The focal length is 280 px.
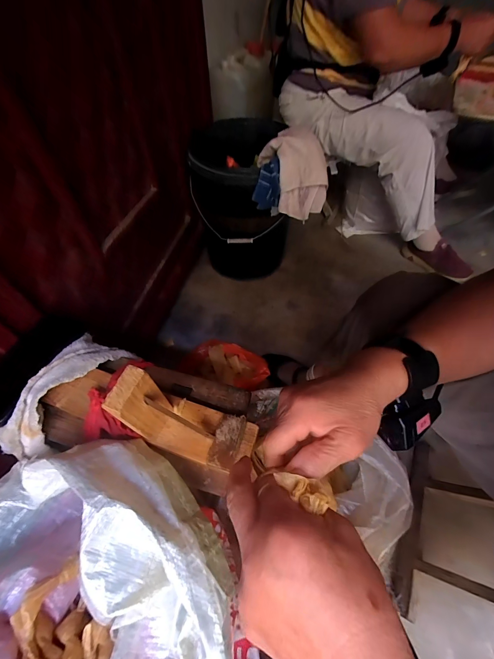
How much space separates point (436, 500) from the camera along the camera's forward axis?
57.4 cm

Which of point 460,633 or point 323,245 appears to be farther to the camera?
point 323,245

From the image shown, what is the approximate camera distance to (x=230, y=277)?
3.271 ft

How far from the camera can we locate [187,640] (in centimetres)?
23.8

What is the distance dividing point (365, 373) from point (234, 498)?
0.145 meters

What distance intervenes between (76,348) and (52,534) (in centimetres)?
23.3

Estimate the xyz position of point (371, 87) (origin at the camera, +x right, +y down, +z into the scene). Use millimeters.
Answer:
(379, -735, 850)

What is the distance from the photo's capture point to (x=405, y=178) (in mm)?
832

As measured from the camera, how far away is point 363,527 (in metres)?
0.494

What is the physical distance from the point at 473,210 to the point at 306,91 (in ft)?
2.994

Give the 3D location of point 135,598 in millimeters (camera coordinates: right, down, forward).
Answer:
(-90, 218, 227)

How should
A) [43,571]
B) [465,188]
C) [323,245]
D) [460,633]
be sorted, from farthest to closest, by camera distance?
[465,188] > [323,245] > [460,633] > [43,571]

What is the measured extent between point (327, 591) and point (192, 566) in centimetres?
14.0

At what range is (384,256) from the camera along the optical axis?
41.54 inches

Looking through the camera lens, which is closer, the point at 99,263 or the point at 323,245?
the point at 99,263

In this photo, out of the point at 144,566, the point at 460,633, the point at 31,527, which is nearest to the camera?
the point at 144,566

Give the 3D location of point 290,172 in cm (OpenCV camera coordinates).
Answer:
(10.2, -36.5, 65.2)

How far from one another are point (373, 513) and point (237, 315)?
60.0 cm

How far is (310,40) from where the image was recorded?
2.346 feet

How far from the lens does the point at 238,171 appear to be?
666 mm

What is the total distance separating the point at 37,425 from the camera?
32.1 centimetres

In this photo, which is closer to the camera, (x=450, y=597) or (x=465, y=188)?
(x=450, y=597)

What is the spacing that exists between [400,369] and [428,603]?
1.797 ft
